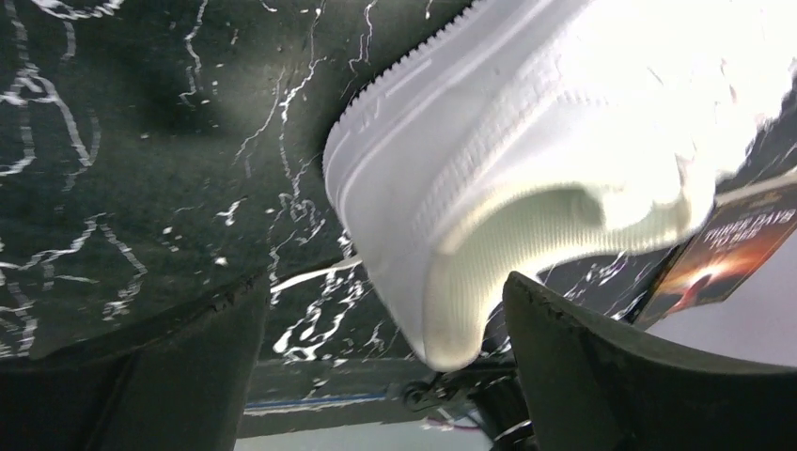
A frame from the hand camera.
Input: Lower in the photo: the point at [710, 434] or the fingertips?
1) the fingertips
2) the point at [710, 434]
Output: 2) the point at [710, 434]
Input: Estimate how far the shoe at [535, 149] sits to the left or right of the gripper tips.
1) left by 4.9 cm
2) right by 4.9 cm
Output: 2) right by 4.9 cm
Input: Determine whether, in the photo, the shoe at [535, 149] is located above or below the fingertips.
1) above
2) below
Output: 1) above
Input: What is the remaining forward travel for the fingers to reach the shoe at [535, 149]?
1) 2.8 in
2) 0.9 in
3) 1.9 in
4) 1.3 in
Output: 2) 0.9 in
